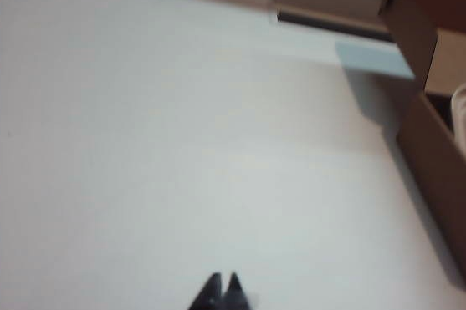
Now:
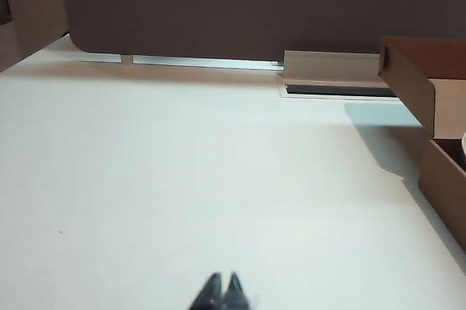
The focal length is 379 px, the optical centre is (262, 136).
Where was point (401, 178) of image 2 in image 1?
[381, 129]
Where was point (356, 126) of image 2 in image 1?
[344, 68]
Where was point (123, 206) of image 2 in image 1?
[83, 117]
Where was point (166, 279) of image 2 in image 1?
[122, 201]
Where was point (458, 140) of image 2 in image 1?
[448, 97]
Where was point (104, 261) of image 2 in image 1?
[56, 174]
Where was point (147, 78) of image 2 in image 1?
out of view
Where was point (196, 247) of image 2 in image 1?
[158, 172]
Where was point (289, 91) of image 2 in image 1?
[280, 18]
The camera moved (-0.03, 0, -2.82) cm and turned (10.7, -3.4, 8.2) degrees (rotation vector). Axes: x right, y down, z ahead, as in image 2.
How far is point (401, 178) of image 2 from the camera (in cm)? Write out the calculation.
Same point in image 1: (381, 129)
Lens distortion: small
With the camera's turn undone = (381, 129) rotated by (-10.7, 3.4, -8.2) degrees = (410, 182)
Disparity in x = 410 - 401 = 9 px, too small to triangulate
Depth by eye ≈ 45.3 cm
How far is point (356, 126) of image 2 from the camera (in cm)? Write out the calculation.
Same point in image 1: (344, 68)
Lens distortion: small
With the camera's turn undone = (344, 68) rotated by (-10.7, 3.4, -8.2) degrees = (361, 126)
Disparity in x = 361 - 356 = 5 px, too small to triangulate
Depth by eye ≈ 57.6 cm
